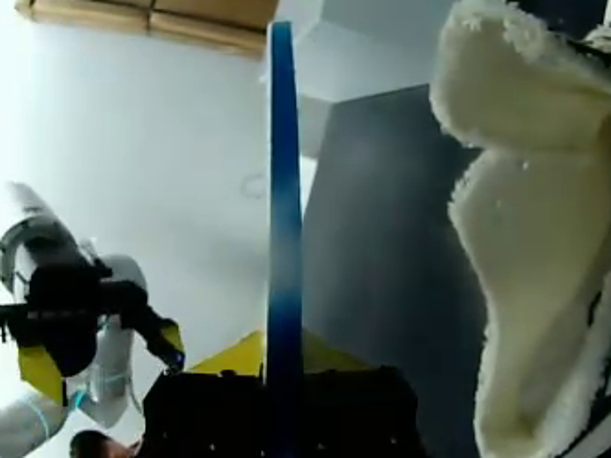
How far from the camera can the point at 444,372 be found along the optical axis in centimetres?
27.2

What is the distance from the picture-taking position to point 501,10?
0.250 ft

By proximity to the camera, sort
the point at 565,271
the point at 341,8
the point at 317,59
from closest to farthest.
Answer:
the point at 565,271
the point at 341,8
the point at 317,59

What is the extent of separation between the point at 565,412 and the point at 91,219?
1.61 meters

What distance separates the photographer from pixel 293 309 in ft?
0.32

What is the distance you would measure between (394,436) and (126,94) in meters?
1.54

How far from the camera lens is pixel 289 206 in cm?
10.4

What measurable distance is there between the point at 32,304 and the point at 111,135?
4.267ft

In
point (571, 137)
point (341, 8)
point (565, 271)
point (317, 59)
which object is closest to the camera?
point (571, 137)

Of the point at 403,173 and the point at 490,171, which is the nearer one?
the point at 490,171

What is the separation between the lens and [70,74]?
1.25 meters

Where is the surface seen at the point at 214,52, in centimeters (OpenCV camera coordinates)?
(-34.5, -67.3, 134.7)

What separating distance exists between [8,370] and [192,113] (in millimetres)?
1530

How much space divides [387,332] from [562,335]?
225 millimetres

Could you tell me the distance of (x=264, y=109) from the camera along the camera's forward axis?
56.85 inches

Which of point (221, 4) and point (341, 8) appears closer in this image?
point (341, 8)

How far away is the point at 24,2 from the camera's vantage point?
1.02m

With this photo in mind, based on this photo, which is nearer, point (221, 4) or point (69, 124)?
point (221, 4)

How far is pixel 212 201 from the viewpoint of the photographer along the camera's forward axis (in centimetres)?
150.2

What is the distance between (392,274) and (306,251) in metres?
0.29

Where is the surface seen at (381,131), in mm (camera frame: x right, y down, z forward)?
(94, -118, 458)

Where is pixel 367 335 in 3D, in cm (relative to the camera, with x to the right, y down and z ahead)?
(6.6, 11.4, 40.2)

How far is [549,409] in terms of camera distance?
5.65 inches
